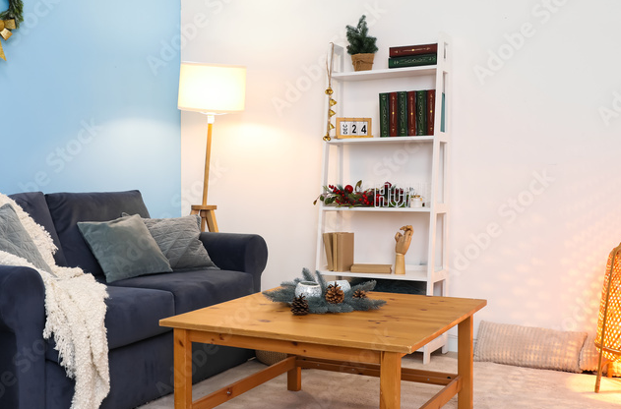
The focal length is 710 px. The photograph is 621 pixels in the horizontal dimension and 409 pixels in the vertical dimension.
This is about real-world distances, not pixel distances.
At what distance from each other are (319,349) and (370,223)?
7.01 feet

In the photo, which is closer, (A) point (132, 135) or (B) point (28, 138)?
(B) point (28, 138)

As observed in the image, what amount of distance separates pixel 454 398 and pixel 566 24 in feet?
6.64

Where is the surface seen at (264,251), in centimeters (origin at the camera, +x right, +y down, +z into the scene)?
(-25, 25, 385)

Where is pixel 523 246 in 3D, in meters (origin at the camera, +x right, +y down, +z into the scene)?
(1.14, 0.23, 3.92)

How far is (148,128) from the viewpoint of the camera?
448 cm

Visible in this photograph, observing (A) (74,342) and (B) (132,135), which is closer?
(A) (74,342)

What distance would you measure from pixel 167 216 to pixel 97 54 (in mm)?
1185

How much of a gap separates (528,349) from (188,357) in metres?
2.06

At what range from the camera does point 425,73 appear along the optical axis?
13.4 ft

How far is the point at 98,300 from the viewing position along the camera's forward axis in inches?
99.7

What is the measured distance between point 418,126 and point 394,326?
1.79 metres

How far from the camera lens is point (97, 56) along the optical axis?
13.3 ft

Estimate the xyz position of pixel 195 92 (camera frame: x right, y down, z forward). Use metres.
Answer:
(-0.67, -0.64, 4.07)

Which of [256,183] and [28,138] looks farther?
[256,183]

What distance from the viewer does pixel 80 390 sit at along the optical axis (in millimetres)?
2416

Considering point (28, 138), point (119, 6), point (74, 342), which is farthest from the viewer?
point (119, 6)

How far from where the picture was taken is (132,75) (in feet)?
14.2

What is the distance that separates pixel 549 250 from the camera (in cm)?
385

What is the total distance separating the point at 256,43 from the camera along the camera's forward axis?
455 centimetres

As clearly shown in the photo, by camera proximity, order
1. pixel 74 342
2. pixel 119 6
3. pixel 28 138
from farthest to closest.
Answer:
1. pixel 119 6
2. pixel 28 138
3. pixel 74 342

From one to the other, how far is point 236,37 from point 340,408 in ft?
8.63

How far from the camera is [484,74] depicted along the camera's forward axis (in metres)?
3.97
